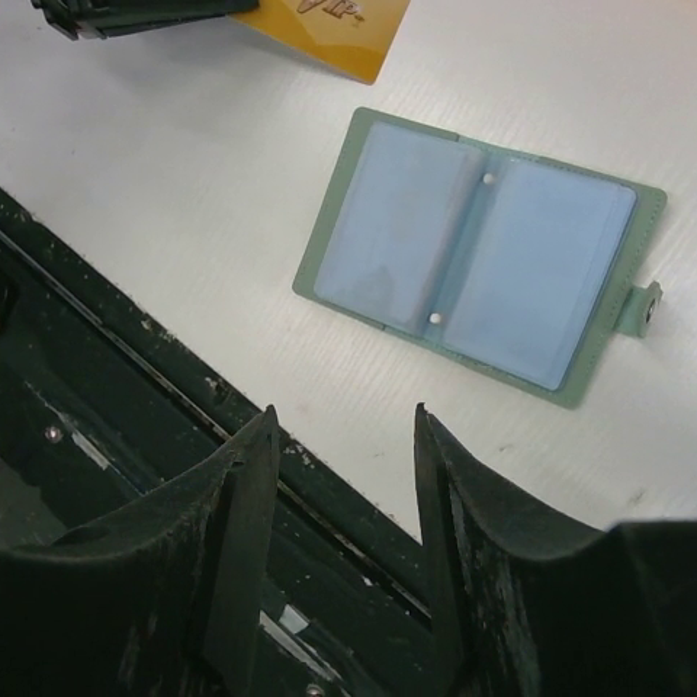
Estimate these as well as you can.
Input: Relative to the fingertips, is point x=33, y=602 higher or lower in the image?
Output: lower
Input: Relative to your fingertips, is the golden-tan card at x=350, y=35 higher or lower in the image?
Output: higher
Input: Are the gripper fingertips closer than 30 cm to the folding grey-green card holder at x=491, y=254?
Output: yes
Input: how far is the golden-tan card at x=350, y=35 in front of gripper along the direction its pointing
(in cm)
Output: 24.2 cm
